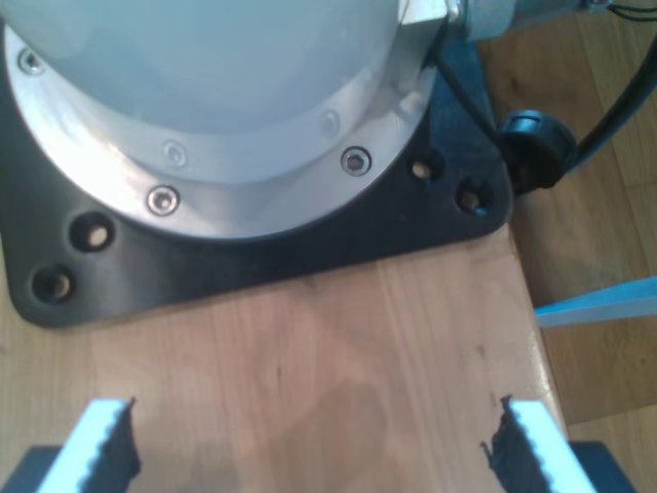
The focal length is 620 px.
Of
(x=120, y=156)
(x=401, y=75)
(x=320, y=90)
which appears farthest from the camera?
(x=120, y=156)

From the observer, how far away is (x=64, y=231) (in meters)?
0.18

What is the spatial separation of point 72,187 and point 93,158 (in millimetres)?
13

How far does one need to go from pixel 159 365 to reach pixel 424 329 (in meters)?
0.08

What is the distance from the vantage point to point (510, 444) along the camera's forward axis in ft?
0.39

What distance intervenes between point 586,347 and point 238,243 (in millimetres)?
841

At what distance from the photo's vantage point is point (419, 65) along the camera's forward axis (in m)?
0.14

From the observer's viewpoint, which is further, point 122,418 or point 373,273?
point 373,273

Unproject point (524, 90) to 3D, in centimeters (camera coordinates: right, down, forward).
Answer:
(30.2, -24.9, 98.1)

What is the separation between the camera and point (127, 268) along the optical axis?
179 millimetres

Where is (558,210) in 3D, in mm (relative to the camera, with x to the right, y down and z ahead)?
(341, -61, 937)

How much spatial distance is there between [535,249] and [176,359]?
824 millimetres

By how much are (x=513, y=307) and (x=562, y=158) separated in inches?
1.86

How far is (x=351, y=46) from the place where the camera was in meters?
0.09

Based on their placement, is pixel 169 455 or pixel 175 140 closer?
pixel 175 140

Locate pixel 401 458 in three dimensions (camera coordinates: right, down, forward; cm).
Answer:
(2.1, 6.0, 18.1)

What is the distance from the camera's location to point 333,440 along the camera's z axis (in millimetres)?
181

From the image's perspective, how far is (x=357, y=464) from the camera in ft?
0.59

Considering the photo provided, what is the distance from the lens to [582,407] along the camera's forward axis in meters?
0.89

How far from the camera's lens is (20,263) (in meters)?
0.18

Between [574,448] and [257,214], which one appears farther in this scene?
[257,214]

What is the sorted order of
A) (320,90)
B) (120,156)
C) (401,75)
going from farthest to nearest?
1. (120,156)
2. (401,75)
3. (320,90)

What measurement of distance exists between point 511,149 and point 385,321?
0.214 feet
